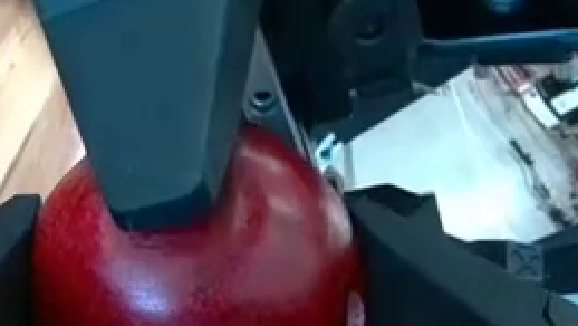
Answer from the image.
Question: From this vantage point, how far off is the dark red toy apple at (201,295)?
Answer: Approximately 83 mm.

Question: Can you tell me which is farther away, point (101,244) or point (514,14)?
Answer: Point (514,14).

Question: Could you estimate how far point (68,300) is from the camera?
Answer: Approximately 85 mm.

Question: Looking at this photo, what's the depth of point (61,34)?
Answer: Approximately 95 mm.

